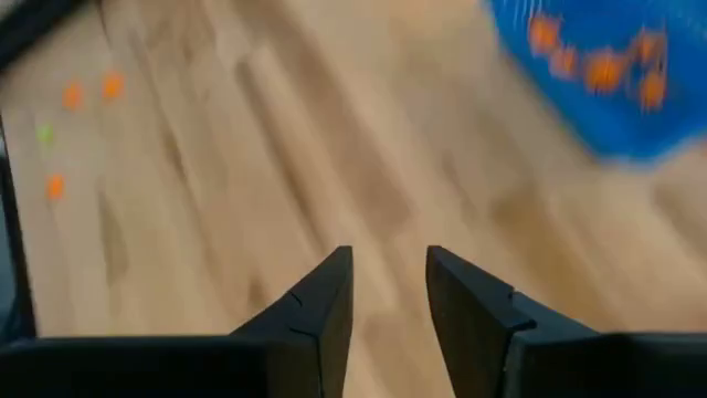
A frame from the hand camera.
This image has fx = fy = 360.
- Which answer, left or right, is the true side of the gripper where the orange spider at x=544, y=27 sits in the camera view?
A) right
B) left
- A) right
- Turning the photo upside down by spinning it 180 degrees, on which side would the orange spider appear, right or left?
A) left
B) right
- A) left
